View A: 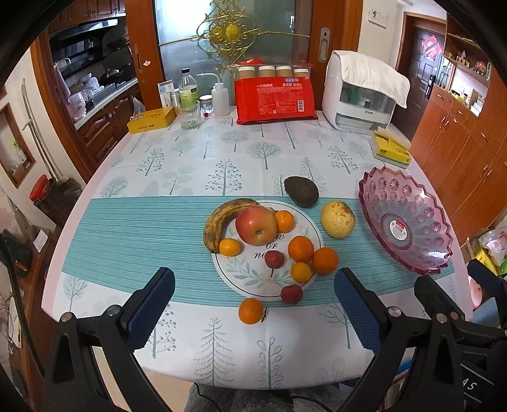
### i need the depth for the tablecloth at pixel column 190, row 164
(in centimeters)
48.4

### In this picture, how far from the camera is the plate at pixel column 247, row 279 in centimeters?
31.1

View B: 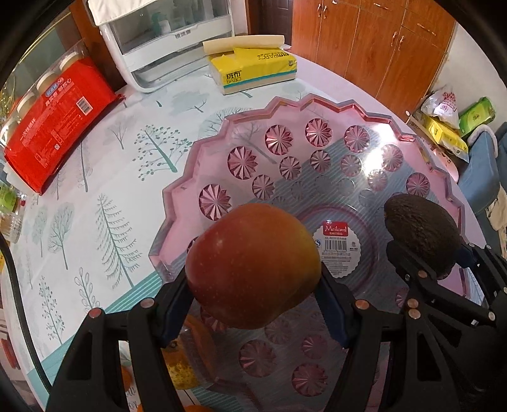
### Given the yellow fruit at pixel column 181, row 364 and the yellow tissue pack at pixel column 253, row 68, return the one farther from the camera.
yellow tissue pack

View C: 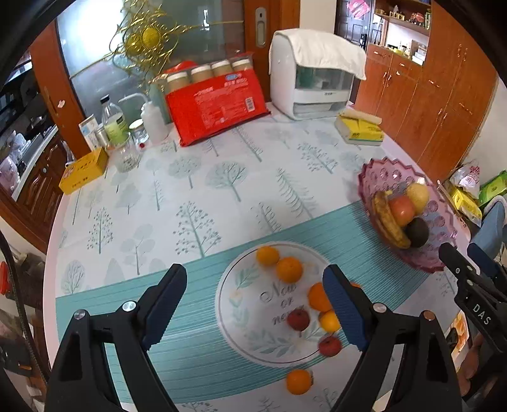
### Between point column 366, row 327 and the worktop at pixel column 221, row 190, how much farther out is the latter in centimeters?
33.6

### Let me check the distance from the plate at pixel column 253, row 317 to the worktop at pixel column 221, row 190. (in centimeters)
25.2

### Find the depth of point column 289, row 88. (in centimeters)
46.2

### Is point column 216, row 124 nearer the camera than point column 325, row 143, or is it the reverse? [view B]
point column 325, row 143

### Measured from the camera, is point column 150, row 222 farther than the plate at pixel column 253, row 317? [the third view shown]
Yep.

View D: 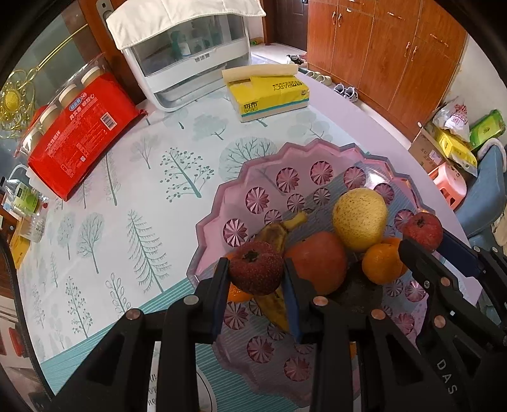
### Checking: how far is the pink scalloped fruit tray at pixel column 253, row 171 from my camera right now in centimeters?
20.2

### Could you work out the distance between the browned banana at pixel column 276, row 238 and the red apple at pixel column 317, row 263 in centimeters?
5.0

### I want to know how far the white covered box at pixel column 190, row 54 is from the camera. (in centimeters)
26.7

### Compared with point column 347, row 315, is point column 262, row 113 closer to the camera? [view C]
Nope.

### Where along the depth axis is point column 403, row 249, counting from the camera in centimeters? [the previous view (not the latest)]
28.4

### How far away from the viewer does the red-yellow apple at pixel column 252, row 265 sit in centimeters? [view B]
7.2

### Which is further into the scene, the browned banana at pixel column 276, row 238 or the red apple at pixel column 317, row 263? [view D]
browned banana

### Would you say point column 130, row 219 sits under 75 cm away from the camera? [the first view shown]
Yep.

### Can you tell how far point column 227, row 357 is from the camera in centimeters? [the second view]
9.7

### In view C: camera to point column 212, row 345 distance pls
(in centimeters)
23.5

